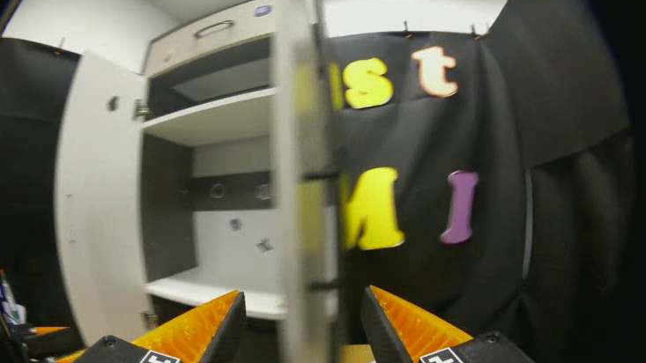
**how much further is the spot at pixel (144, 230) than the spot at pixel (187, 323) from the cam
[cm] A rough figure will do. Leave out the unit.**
48

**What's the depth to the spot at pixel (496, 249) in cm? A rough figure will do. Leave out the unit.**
92

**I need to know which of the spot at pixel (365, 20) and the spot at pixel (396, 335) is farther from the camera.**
spot at pixel (365, 20)

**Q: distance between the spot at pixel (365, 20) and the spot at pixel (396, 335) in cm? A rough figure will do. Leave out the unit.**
144

